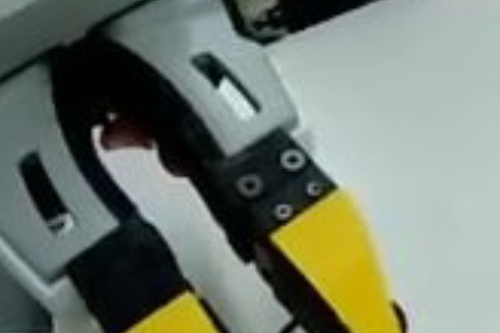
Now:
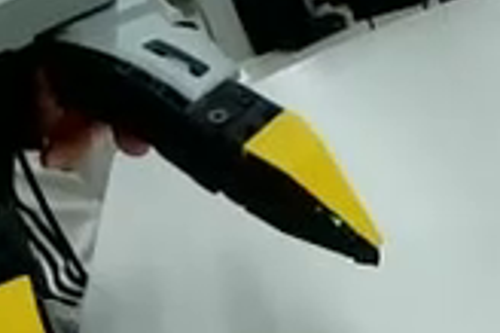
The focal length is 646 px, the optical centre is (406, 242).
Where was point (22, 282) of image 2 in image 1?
moved
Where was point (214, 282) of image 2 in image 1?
[182, 209]
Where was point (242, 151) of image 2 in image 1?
moved
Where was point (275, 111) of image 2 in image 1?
moved
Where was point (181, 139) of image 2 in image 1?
moved
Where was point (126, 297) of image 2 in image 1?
hidden
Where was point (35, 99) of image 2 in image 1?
moved
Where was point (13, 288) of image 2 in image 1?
moved
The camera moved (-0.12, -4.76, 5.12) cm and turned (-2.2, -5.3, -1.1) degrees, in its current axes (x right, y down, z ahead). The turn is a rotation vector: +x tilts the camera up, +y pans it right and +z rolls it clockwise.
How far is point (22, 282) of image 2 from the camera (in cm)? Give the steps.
Match in image 1: it moved, so can't triangulate
Estimated depth: about 13.3 cm
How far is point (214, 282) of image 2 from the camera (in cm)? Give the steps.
Match in image 1: (182, 209)
Lens distortion: too large to triangulate
Estimated depth: about 26.8 cm
